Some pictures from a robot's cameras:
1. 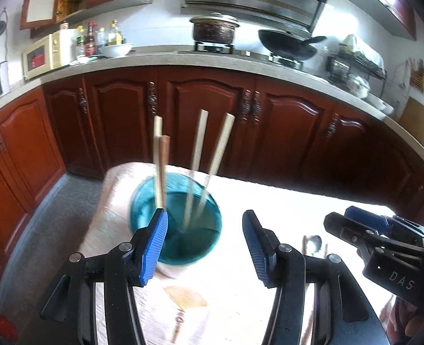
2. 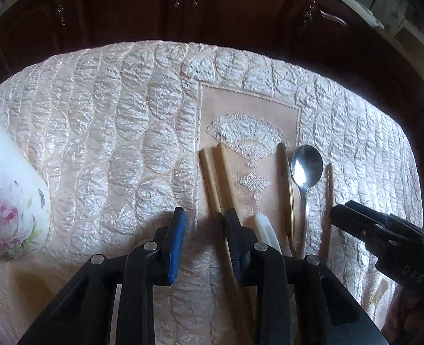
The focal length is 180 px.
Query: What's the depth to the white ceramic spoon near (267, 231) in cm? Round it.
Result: 13 cm
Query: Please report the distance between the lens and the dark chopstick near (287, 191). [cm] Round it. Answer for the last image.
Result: 15 cm
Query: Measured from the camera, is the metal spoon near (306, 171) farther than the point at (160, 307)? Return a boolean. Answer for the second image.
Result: true
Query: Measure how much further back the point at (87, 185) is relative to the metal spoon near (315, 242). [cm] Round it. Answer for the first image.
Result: 71 cm
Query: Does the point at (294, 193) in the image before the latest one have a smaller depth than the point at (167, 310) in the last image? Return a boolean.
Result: false
